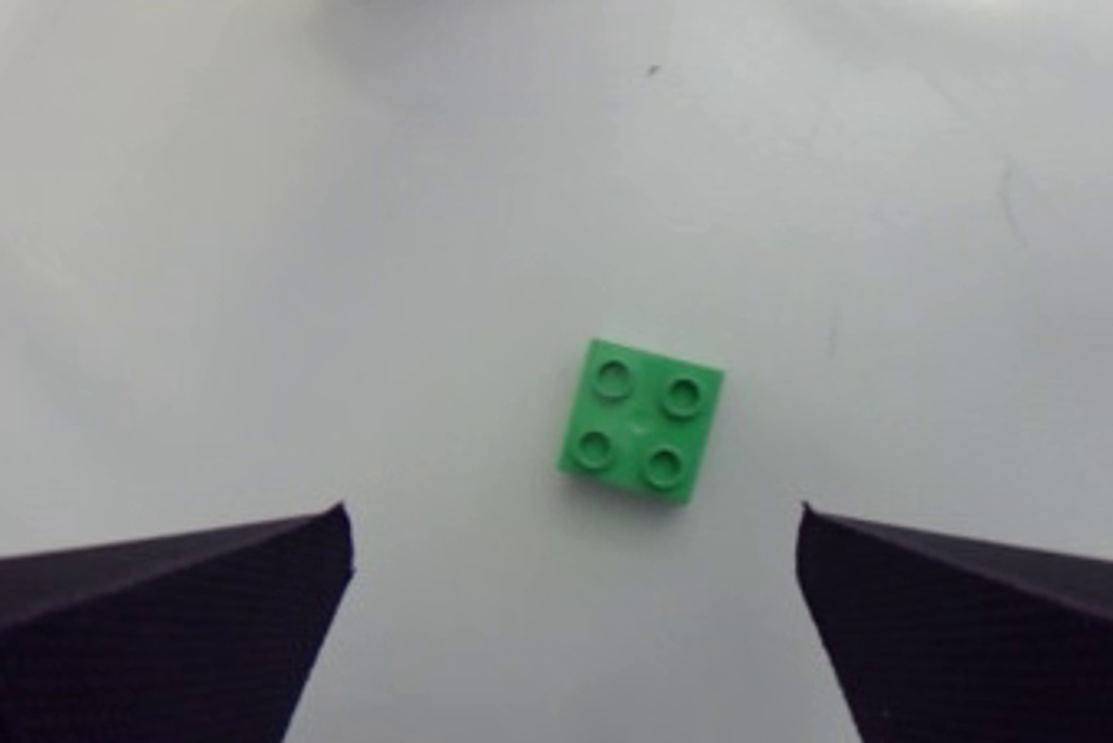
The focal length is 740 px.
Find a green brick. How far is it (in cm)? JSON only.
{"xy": [646, 420], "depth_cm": 16.5}
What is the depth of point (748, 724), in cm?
17.3
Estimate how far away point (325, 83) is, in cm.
20.8
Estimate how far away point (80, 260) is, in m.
0.218
